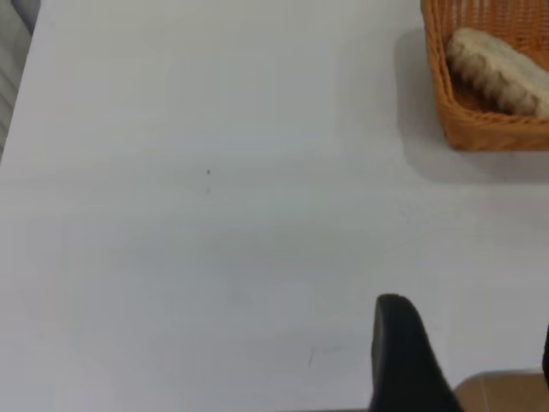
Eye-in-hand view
closer to camera: pixel (x=398, y=52) or pixel (x=122, y=245)?
(A) pixel (x=122, y=245) (B) pixel (x=398, y=52)
Answer:
(A) pixel (x=122, y=245)
Along the viewing direction, how far away is pixel (x=367, y=227)?
(A) 13 inches (B) 19 inches
Answer:
(B) 19 inches
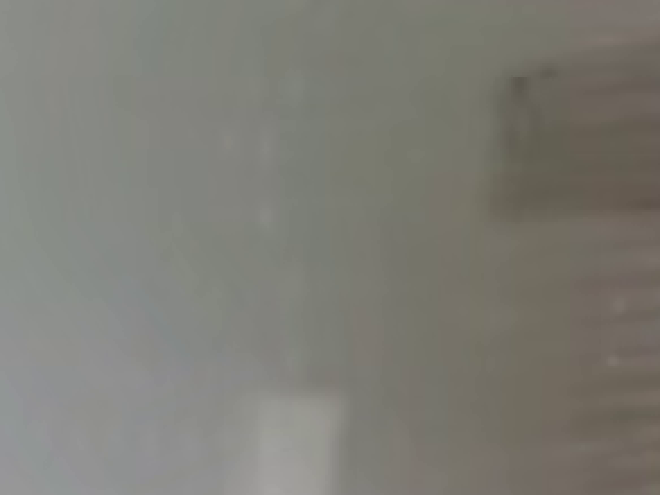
Along the viewing direction, how far away is pixel (x=154, y=319)?
(A) 7 inches (B) 5 inches
Answer:
(A) 7 inches
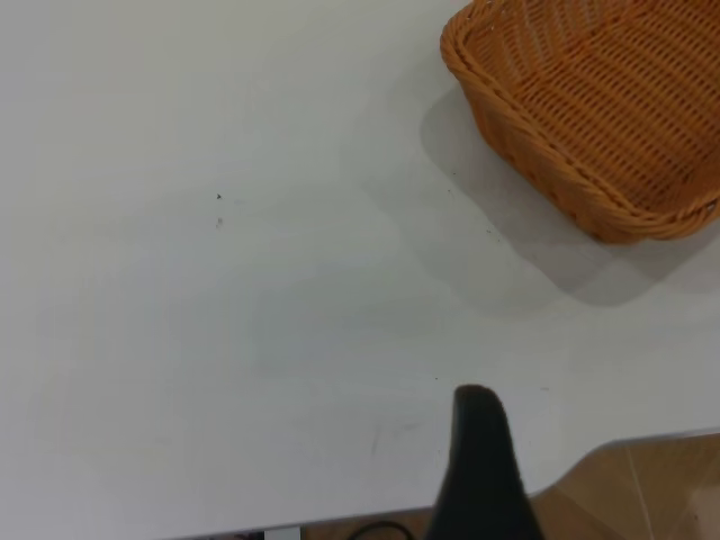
Along the viewing direction, how far away is pixel (x=216, y=450)?
(A) 9 inches (B) 3 inches (C) 5 inches (D) 17 inches
Answer:
(D) 17 inches
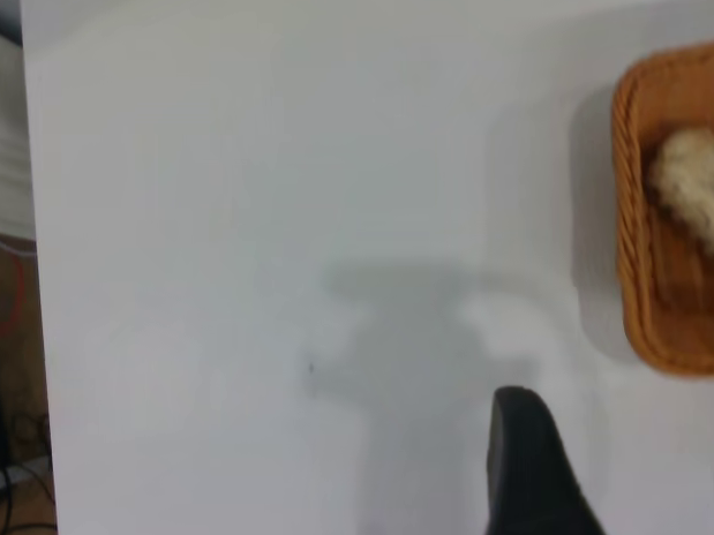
Along the viewing direction, how far away is pixel (x=375, y=495)?
(A) 21 inches (B) 13 inches (C) 32 inches
Answer:
(A) 21 inches
